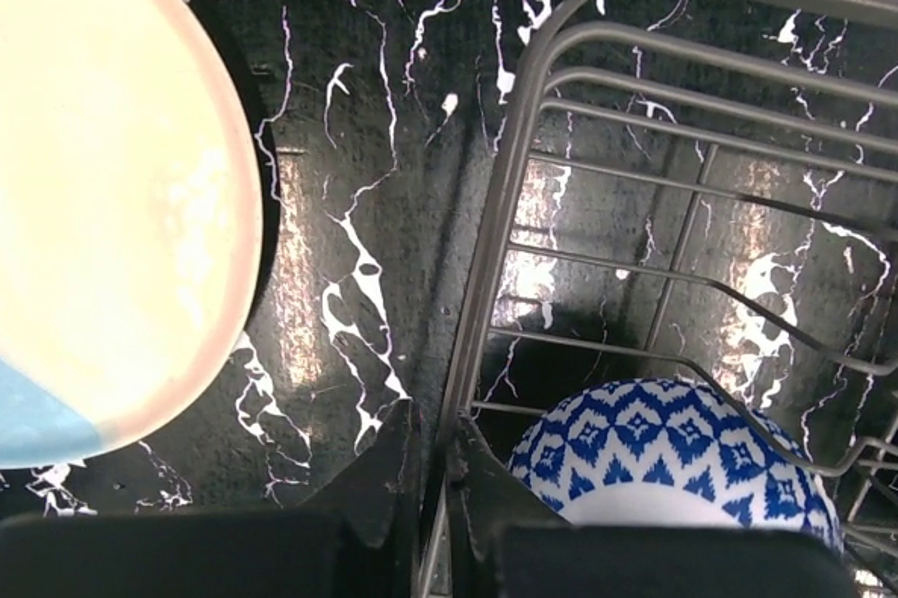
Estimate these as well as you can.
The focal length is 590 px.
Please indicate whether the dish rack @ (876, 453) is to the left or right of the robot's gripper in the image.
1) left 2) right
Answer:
2
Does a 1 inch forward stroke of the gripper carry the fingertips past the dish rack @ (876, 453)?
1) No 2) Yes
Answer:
1
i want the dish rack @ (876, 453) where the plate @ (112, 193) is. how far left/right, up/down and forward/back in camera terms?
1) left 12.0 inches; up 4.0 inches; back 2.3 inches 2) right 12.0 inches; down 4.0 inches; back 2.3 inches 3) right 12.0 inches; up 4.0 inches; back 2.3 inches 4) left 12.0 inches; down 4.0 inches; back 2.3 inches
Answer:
1
